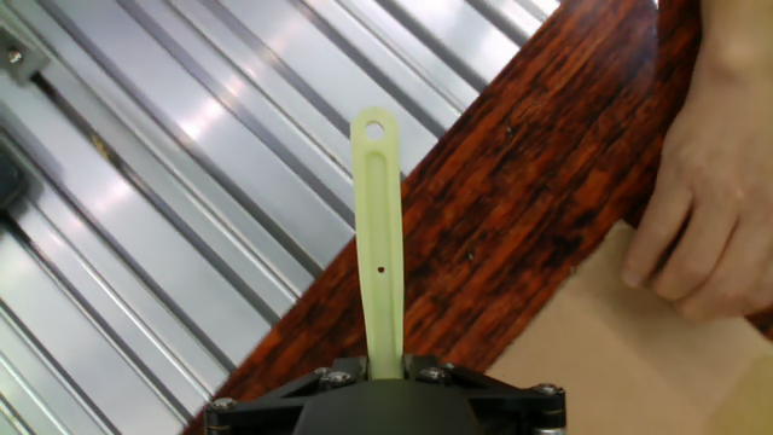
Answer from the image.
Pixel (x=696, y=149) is 5.1 cm above the table.
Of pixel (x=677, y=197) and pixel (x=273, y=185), pixel (x=677, y=197) is higher.
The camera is 34.1 cm above the table.
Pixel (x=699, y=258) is 5.5 cm above the table.
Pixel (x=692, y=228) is 5.3 cm above the table.
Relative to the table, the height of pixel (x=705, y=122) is 4.7 cm.
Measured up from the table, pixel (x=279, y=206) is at 0.0 cm.
